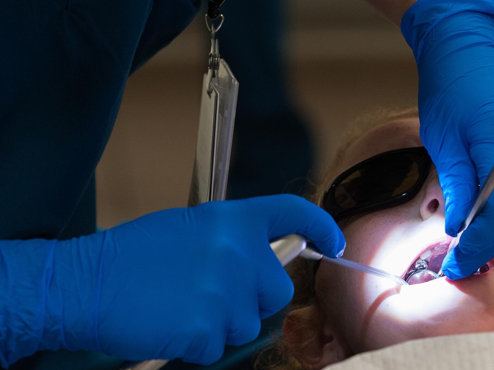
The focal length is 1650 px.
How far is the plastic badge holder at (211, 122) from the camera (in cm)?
95.6
